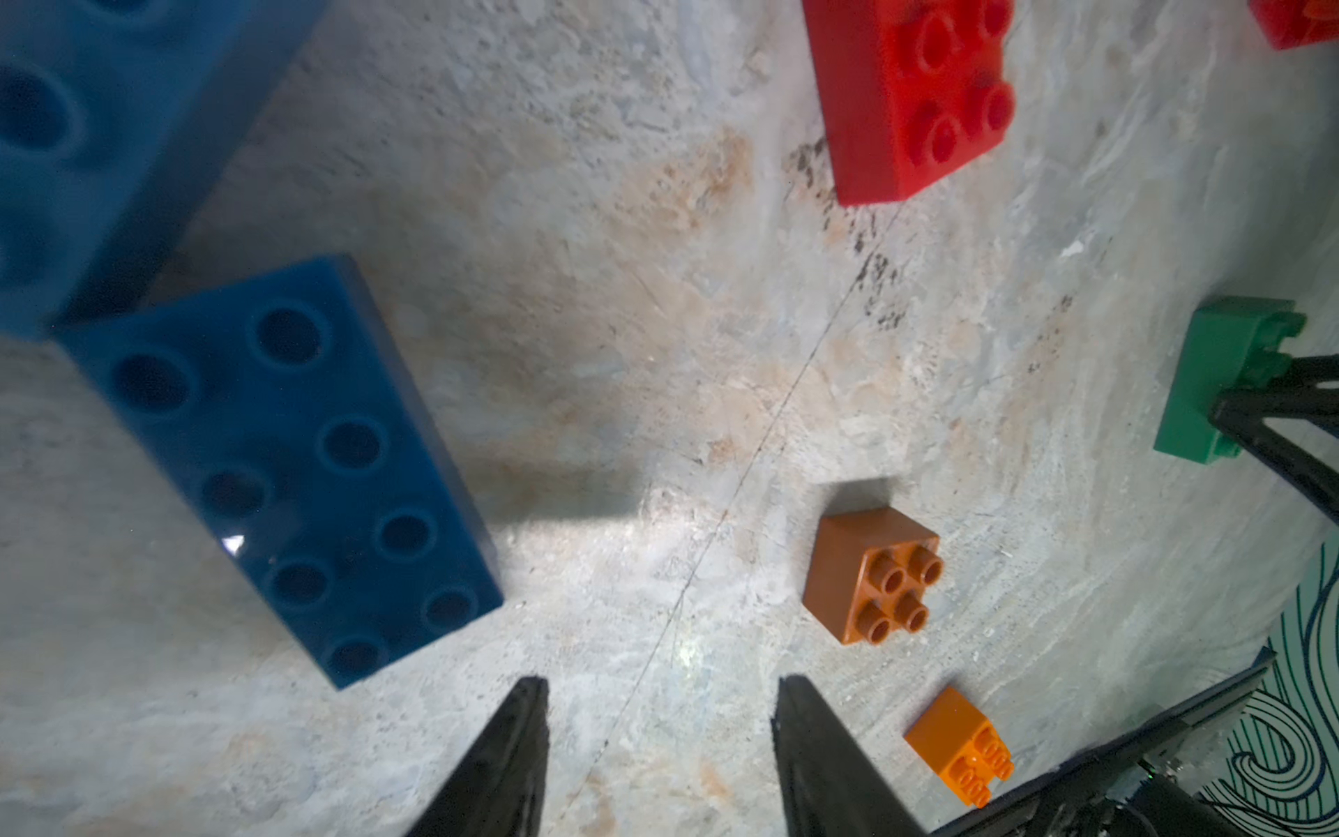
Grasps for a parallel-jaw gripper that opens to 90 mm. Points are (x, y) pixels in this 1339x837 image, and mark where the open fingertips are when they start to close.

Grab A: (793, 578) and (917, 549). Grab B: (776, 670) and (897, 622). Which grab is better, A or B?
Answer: A

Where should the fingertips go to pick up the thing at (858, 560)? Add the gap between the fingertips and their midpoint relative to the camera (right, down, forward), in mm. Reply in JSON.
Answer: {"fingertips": [[828, 651], [890, 468]], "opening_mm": 64, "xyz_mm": [64, 42, 153]}

